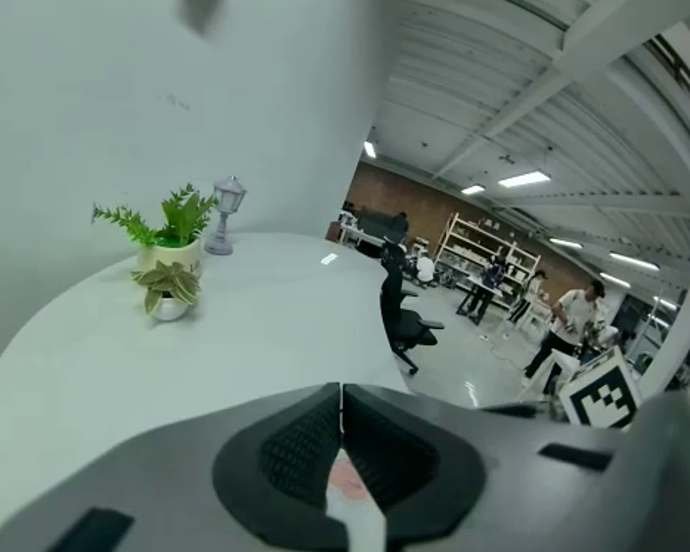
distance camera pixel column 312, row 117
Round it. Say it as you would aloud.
three feet
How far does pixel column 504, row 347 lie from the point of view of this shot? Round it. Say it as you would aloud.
eleven feet
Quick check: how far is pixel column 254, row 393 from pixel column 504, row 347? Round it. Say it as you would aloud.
fourteen feet
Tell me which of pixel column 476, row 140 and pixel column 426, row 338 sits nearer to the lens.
pixel column 426, row 338
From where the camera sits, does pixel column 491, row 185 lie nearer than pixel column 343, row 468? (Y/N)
N
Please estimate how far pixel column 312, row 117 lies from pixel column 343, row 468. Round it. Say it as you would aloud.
four feet
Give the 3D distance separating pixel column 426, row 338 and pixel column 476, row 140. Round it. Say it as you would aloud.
nine feet
